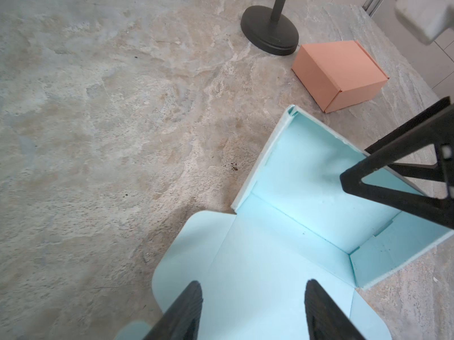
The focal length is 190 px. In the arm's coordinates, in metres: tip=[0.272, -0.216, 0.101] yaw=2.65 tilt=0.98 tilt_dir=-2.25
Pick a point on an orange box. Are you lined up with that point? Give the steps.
Orange box: at (339, 72)
Spot straight below the gripper: (223, 290)
Gap right in the picture ~ 0.161 m
Gap up in the picture ~ 0.292 m
Picture right, in the arm's axes = (cos(yaw), sin(yaw)) = (cos(2.65), sin(2.65)) = (-0.882, 0.472)
Picture up, in the arm's axes = (-sin(yaw), cos(yaw)) = (-0.472, -0.882)
Move = gap right * picture right + gap up * picture up = 0.161 * (-0.882, 0.472) + 0.292 * (-0.472, -0.882) = (-0.280, -0.182) m
New position = tip + move = (0.272, -0.216) + (-0.280, -0.182) = (-0.008, -0.398) m
Length of the move = sqrt((-0.280)**2 + (-0.182)**2) = 0.334 m
Lined up (within 0.02 m)? 0.334 >= 0.02, so no
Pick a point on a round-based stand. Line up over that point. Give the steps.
Round-based stand: at (272, 34)
Spot straight below the gripper: (223, 290)
Gap right in the picture ~ 0.060 m
Gap up in the picture ~ 0.382 m
Picture right, in the arm's axes = (cos(yaw), sin(yaw)) = (cos(2.65), sin(2.65)) = (-0.882, 0.472)
Picture up, in the arm's axes = (-sin(yaw), cos(yaw)) = (-0.472, -0.882)
Move = gap right * picture right + gap up * picture up = 0.060 * (-0.882, 0.472) + 0.382 * (-0.472, -0.882) = (-0.233, -0.309) m
New position = tip + move = (0.272, -0.216) + (-0.233, -0.309) = (0.039, -0.525) m
Length of the move = sqrt((-0.233)**2 + (-0.309)**2) = 0.387 m
Lined up to begin with (within 0.02 m)? 0.387 >= 0.02, so no
